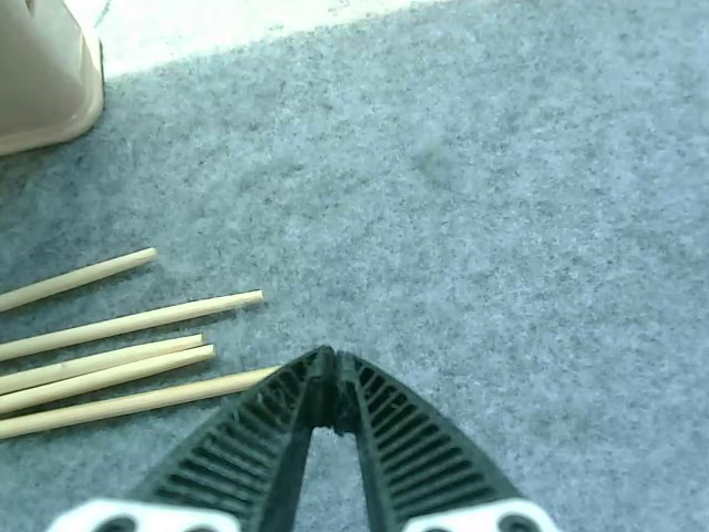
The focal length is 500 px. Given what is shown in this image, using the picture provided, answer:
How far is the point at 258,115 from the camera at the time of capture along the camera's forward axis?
0.213 metres

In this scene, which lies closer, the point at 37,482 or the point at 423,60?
the point at 37,482

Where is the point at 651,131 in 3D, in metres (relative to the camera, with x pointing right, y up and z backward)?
(0.114, 0.054, -0.201)

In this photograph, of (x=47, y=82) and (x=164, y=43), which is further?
(x=164, y=43)

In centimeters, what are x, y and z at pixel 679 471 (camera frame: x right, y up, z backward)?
(9.3, -6.1, -14.9)

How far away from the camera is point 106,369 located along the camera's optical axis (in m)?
0.165

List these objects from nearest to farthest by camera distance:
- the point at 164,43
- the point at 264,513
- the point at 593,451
the point at 264,513 < the point at 593,451 < the point at 164,43

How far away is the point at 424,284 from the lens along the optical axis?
7.00 inches

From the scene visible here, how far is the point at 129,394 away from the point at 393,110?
0.485 feet

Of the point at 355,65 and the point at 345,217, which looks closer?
the point at 345,217

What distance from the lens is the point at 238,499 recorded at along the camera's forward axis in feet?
0.263

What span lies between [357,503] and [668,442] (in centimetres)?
9.6

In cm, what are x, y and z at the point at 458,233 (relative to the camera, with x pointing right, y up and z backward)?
(3.4, 1.2, -18.6)

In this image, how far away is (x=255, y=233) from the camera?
18.9cm

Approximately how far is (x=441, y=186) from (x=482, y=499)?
5.28 inches

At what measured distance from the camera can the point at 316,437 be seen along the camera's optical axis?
0.520 ft

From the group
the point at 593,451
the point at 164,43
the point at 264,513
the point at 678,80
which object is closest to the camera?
the point at 264,513

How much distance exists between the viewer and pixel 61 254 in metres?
0.189

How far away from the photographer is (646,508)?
0.145 metres

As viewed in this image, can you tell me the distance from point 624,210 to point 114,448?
19.4 cm

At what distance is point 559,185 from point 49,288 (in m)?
0.191

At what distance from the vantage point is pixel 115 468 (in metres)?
0.157

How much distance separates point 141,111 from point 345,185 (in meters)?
0.098
